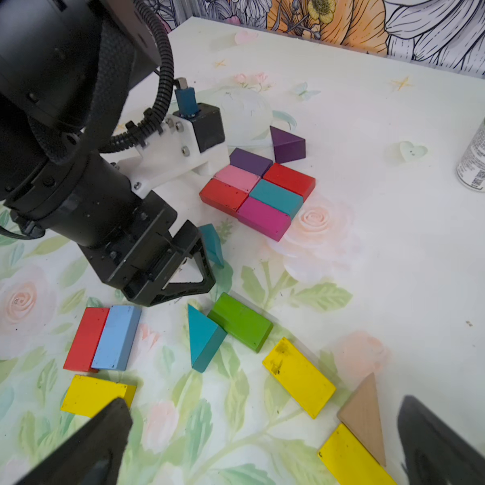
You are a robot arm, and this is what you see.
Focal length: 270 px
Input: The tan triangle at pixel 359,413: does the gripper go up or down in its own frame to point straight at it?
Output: down
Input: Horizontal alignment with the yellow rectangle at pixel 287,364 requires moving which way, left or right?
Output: right
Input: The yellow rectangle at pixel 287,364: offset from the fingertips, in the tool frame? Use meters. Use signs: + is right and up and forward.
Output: (0.020, -0.099, 0.109)
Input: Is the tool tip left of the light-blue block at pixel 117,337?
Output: No.
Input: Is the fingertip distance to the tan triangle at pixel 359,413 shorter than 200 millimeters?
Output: Yes.
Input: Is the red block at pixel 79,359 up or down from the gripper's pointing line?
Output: down
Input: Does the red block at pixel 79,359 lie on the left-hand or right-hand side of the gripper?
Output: left
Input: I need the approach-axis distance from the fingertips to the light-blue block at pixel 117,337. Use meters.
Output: 0.142
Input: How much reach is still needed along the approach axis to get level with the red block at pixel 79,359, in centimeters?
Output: 13.0
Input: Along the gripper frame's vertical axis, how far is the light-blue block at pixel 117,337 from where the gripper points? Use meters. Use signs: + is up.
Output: -0.102
